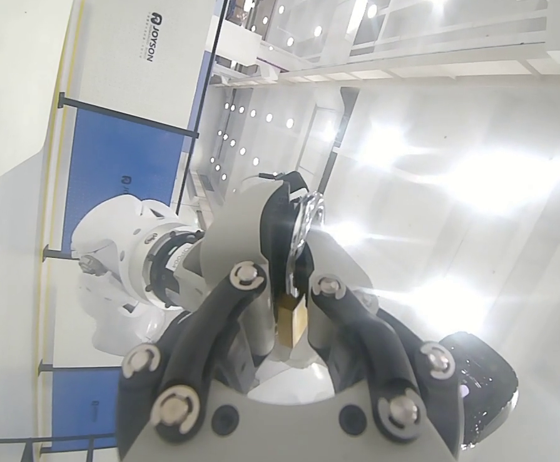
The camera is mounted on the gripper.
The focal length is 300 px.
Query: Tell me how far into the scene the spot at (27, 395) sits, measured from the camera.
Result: approx. 3.28 m
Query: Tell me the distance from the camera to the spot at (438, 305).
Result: approx. 4.96 m
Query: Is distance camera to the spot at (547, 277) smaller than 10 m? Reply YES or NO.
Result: YES
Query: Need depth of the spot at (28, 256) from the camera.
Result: approx. 2.72 m
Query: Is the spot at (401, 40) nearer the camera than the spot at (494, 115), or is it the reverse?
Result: the spot at (494, 115)
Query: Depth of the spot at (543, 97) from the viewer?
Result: approx. 4.35 m
